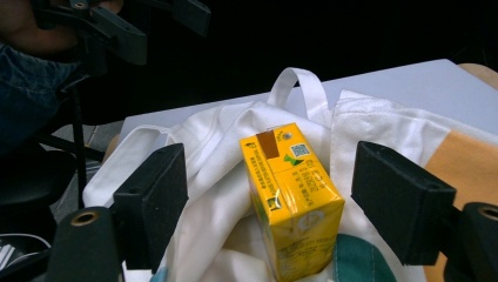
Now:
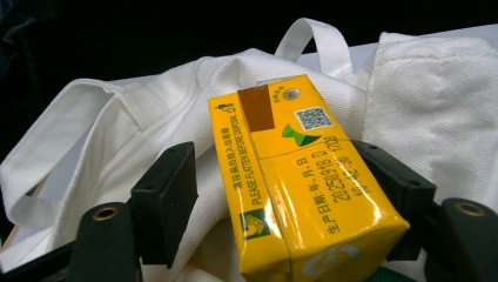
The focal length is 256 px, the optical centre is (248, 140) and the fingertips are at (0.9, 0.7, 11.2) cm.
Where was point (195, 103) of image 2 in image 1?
[223, 139]
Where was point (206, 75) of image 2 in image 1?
[226, 118]
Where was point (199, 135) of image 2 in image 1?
[227, 160]
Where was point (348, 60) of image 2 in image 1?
[325, 99]
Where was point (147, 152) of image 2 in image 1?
[190, 172]
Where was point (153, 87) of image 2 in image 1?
[187, 126]
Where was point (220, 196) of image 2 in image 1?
[242, 200]
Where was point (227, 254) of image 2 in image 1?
[246, 243]
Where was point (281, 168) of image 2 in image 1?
[284, 177]
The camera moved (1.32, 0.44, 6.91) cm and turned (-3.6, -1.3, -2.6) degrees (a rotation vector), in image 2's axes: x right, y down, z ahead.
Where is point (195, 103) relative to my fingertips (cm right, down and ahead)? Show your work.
Same point in image 1: (223, 139)
Lens distortion: small
Without the rotation = (223, 139) rotated by (3.6, 1.3, 2.6) degrees = (229, 122)
Shift in x = 229 − 195 = 34 px
Pixels from centre = 229 − 248 = -19 px
Depth = (focal length × move right − pixels from centre × move ahead) / shift = (256 × 1.32 − (-19) × 6.91) / 34 = (337.92 − (-131.29)) / 34 = 469.21 / 34 = 13.8 cm
Right of the camera = (x − centre x) × depth / focal length = (195 − 248) × 13.8 / 256 = -2.9 cm
Down from the camera = (y − centre y) × depth / focal length = (103 − 140) × 13.8 / 256 = -2.0 cm
From the fingertips = (right, down, depth) − fingertips = (-2.9, -2.0, 13.8) − (0.9, 0.7, 11.2) = (-3.8, -2.7, 2.6) cm
Between the fingers? no
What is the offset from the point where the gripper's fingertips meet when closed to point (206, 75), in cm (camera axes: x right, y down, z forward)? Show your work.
Same point in image 1: (226, 118)
Lens distortion: small
Without the rotation = (226, 118) rotated by (3.6, 1.3, 2.6) degrees = (233, 101)
Shift in x = 233 − 206 = 27 px
Pixels from centre = 233 − 248 = -15 px
Depth = (focal length × move right − pixels from centre × move ahead) / shift = (256 × 1.32 − (-15) × 6.91) / 27 = (337.92 − (-103.65)) / 27 = 441.57 / 27 = 16.4 cm
Right of the camera = (x − centre x) × depth / focal length = (206 − 248) × 16.4 / 256 = -2.7 cm
Down from the camera = (y − centre y) × depth / focal length = (75 − 140) × 16.4 / 256 = -4.2 cm
From the fingertips = (right, down, depth) − fingertips = (-2.7, -4.2, 16.4) − (0.9, 0.7, 11.2) = (-3.6, -4.9, 5.2) cm
Between the fingers? no
